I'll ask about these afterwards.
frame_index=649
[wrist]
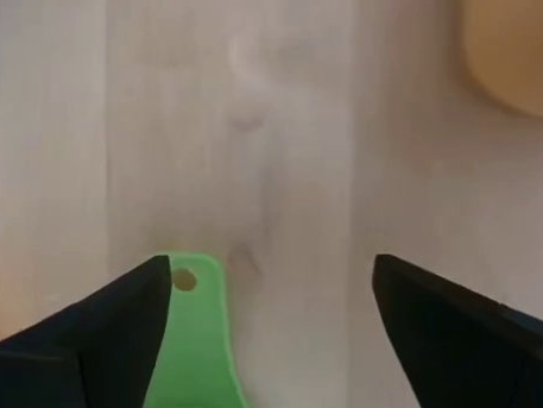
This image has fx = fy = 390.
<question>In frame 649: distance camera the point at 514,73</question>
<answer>Around 6.1 inches.</answer>
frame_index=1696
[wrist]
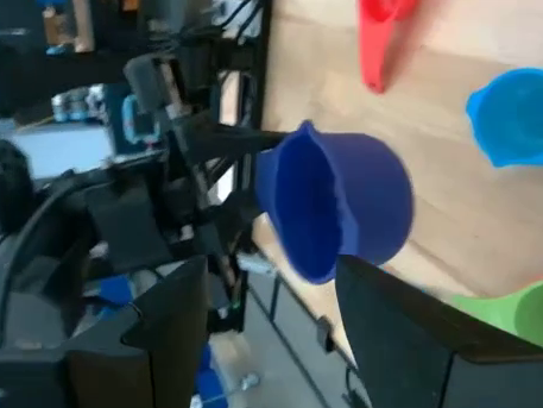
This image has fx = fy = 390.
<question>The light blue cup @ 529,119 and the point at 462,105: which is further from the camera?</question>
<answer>The point at 462,105.</answer>
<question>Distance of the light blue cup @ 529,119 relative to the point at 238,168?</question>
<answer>Around 21.0 inches.</answer>
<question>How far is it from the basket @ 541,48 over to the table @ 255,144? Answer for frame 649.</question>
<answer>Around 4.4 inches.</answer>
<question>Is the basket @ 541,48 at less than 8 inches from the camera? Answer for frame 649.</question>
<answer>Yes.</answer>
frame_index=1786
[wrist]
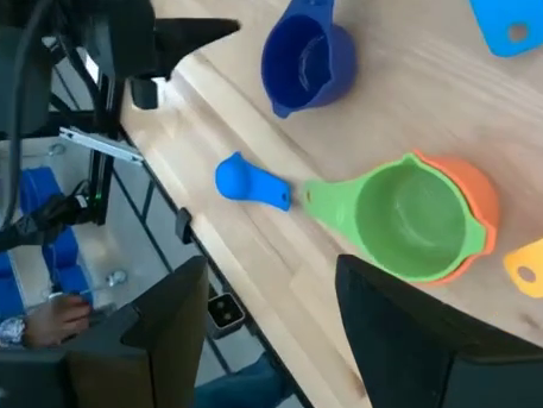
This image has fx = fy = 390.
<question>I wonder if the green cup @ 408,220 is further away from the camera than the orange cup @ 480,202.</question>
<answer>Yes.</answer>
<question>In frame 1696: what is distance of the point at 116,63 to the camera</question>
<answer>Around 20.5 inches.</answer>
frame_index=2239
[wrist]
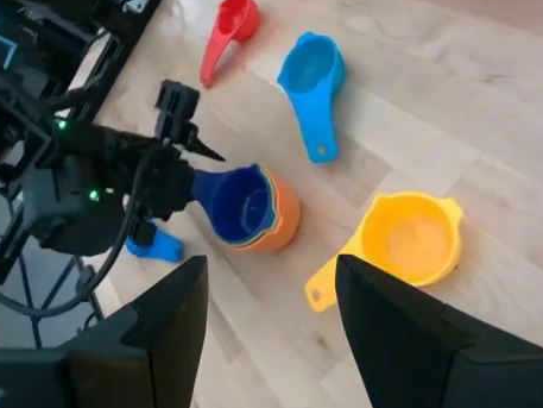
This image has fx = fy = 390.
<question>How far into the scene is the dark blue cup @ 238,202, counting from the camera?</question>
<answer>Around 15.9 inches.</answer>
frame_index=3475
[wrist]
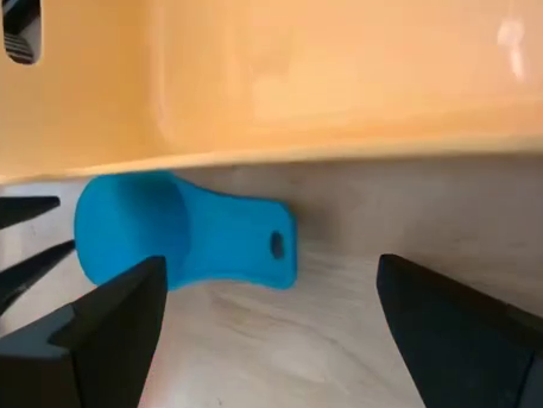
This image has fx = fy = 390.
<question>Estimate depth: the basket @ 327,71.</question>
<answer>Around 5.1 inches.</answer>
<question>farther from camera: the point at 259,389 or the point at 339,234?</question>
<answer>The point at 259,389.</answer>
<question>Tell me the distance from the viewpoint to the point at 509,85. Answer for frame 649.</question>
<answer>Around 6.1 inches.</answer>
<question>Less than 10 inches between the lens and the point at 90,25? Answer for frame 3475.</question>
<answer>Yes.</answer>
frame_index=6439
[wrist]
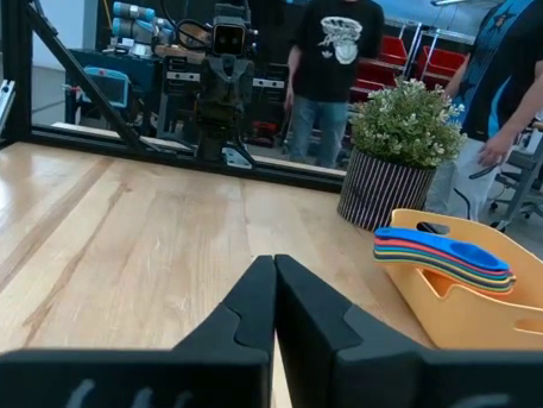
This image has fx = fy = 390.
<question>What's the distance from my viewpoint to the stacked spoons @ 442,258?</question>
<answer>Around 16.5 inches.</answer>
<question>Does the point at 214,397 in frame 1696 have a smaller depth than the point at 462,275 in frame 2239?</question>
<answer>No.</answer>
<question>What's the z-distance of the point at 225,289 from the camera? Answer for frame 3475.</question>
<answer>Around 6.5 inches.</answer>
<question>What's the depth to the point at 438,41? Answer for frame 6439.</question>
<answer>Around 171.3 inches.</answer>
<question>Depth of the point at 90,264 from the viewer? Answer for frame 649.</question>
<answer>Around 5.7 inches.</answer>
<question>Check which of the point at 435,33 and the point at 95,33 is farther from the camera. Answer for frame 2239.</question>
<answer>The point at 95,33.</answer>
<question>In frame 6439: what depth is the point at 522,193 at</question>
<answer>Around 137.7 inches.</answer>
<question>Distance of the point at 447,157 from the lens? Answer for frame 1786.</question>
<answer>Around 11.1 inches.</answer>
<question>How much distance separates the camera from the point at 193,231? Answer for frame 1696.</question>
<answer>Around 10.5 inches.</answer>
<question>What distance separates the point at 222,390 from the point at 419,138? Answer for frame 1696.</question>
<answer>Around 136.8 inches.</answer>
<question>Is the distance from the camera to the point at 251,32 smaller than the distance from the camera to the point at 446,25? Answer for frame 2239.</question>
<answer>No.</answer>
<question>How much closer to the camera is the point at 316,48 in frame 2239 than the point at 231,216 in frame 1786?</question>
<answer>3.5 inches.</answer>
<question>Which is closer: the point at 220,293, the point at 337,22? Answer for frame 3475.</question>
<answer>The point at 337,22.</answer>
